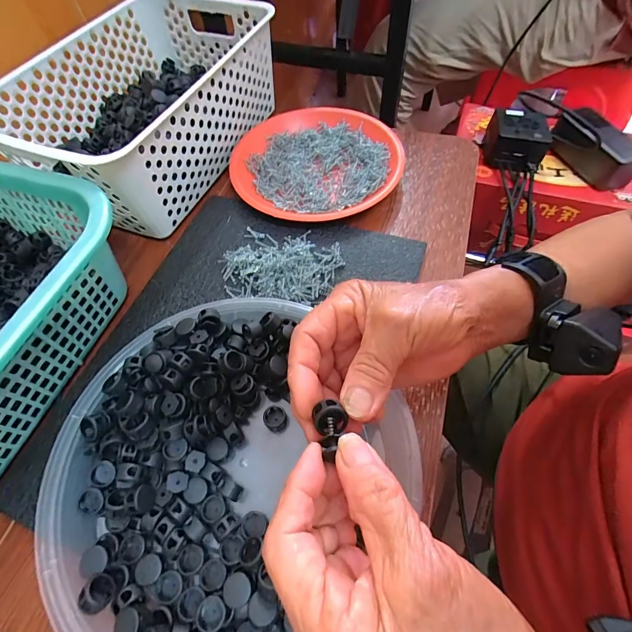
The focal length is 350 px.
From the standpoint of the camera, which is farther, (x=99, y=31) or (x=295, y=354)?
(x=99, y=31)

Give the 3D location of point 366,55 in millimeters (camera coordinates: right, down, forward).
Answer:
(82, -428, 579)

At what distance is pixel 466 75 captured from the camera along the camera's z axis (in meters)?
0.726

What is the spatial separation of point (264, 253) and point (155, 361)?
0.150 m

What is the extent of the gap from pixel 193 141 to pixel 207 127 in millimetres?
24

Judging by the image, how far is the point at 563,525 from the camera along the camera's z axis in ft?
0.874

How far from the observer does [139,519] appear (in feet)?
0.744

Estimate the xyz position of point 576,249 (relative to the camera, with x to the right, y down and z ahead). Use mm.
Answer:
(192, -49, 260)

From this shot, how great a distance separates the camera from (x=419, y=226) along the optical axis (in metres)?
0.389

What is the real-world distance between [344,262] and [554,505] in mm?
269

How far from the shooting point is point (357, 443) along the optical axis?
165 millimetres

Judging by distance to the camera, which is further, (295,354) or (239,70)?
(239,70)

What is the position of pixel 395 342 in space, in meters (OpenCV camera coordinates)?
(0.042, 0.014, 0.186)

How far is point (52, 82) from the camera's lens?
1.282 feet

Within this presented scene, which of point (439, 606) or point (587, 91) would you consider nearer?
point (439, 606)

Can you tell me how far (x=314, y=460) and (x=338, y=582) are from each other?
4.7 cm

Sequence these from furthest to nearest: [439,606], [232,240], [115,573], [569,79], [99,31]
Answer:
[569,79]
[99,31]
[232,240]
[115,573]
[439,606]

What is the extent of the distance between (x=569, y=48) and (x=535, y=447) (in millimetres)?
694

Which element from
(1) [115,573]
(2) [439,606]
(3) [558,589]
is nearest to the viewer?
(2) [439,606]

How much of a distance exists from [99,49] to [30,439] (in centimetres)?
44.7

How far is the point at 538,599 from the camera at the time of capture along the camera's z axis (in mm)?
263

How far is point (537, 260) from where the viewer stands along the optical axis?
239mm

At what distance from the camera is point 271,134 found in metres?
0.445
